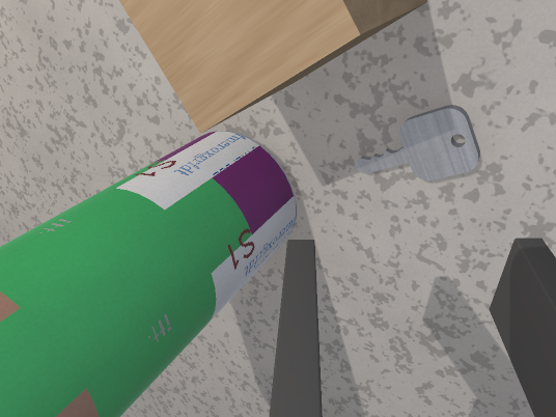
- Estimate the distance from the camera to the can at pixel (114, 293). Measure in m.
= 0.108
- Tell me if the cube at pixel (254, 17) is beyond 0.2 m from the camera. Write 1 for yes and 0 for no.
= 0
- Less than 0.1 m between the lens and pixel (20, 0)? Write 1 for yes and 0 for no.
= 0
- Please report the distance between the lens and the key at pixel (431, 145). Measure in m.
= 0.134
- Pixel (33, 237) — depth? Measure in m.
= 0.115
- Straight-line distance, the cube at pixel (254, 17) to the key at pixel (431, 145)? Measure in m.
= 0.068
